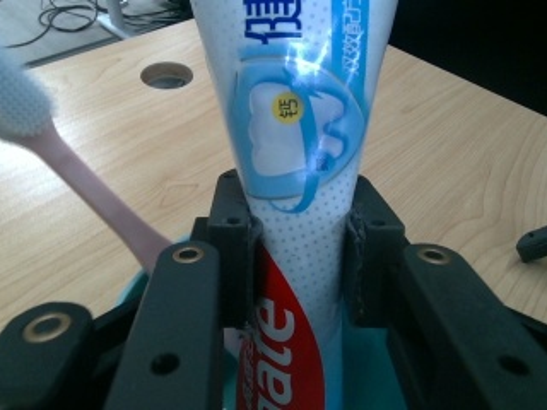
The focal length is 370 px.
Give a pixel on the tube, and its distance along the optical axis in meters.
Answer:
(298, 195), 0.080 meters

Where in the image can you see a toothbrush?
[33,128]

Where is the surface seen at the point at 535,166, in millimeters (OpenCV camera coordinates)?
(227, -33, 322)

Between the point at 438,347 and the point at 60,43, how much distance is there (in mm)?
1800

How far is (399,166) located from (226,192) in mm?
236

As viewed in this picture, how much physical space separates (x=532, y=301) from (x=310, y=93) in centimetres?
23.6

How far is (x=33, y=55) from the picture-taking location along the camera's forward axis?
139.9 cm

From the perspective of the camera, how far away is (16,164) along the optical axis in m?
0.257

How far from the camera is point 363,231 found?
81 mm

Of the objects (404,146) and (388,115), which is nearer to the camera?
(404,146)

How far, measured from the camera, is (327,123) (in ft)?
0.242

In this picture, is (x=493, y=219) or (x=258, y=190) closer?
(x=258, y=190)

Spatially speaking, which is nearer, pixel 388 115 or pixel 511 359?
pixel 511 359

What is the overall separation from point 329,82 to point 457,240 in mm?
224

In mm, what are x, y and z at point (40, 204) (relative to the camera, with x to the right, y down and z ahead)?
(-152, -1, 237)

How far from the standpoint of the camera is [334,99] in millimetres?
72

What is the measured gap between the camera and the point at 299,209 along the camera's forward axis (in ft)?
0.268

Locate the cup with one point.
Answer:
(127, 296)

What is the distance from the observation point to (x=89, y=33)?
1.547 meters

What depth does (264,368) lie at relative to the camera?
3.59 inches
